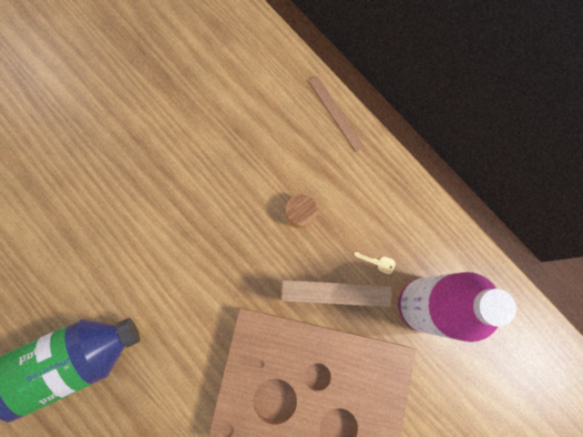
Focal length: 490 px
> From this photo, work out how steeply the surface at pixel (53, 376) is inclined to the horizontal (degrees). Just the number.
18
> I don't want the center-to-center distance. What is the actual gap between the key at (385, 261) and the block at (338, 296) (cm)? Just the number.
1.9
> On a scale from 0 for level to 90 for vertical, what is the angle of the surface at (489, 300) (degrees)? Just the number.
0
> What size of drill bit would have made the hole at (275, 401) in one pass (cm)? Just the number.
4.9
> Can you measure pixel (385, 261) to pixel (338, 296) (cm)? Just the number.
9.8
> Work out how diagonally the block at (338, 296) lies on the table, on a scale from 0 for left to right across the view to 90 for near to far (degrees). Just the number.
3
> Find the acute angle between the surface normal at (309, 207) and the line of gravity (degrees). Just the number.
0
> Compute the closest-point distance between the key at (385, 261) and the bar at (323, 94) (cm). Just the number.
12.7
